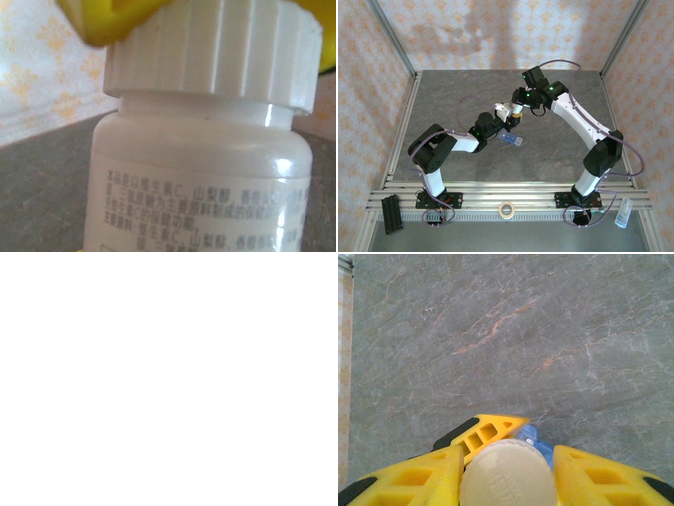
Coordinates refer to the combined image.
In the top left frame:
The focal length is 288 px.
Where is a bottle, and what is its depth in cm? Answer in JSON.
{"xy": [195, 192], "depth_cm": 4.8}
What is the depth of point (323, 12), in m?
0.069
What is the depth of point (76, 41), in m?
0.503
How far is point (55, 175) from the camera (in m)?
0.399
